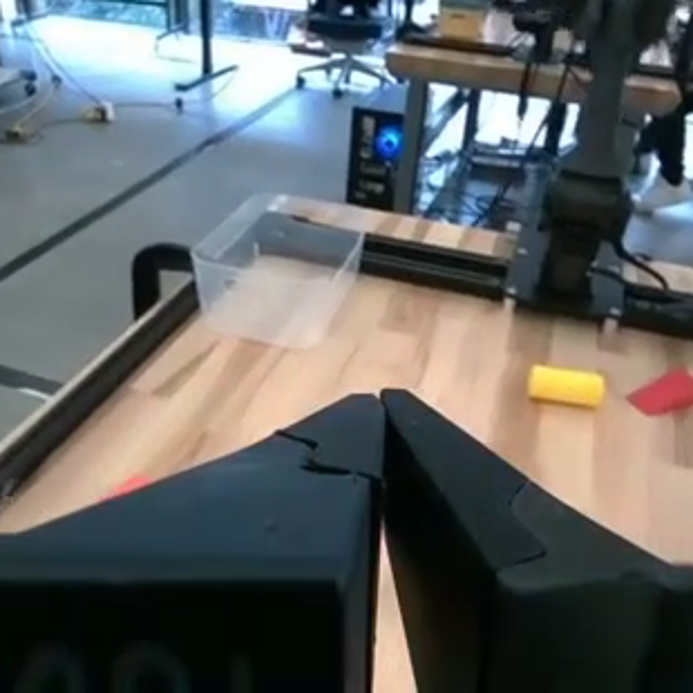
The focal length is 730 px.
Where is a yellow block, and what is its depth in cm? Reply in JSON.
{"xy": [571, 387], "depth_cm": 64.5}
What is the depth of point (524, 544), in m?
0.06
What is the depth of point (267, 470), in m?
0.07
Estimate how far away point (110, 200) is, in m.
3.05
